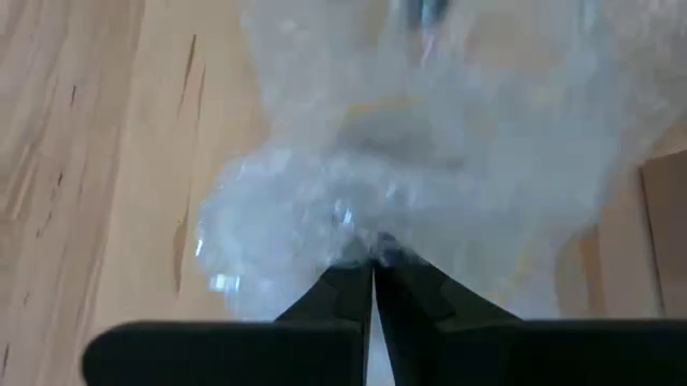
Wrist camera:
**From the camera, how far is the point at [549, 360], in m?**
0.035

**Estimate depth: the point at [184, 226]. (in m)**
0.214

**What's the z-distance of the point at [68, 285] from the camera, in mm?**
199

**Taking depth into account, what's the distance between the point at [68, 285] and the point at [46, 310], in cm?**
1.6

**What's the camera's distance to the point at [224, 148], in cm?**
22.8

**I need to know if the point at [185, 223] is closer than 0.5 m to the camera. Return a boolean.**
True

